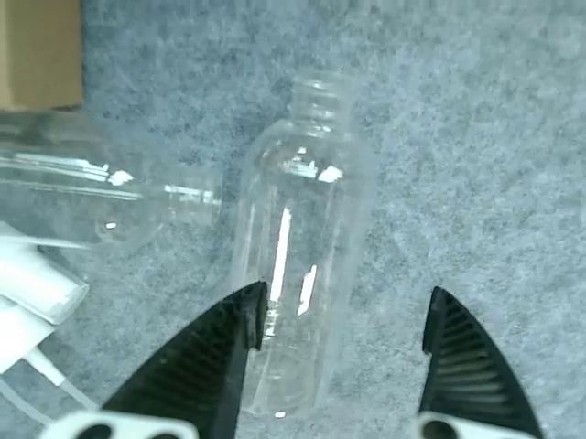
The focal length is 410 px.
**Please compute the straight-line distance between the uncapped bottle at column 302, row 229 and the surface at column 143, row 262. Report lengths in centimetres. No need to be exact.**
6

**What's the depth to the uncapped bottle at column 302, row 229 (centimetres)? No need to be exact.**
16

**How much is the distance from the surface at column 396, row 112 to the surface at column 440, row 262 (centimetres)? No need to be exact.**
6

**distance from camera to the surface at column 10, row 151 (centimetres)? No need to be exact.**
14

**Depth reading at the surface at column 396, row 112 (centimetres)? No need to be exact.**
14

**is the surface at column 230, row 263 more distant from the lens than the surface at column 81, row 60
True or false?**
True.

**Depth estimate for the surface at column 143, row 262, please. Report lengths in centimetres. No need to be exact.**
16

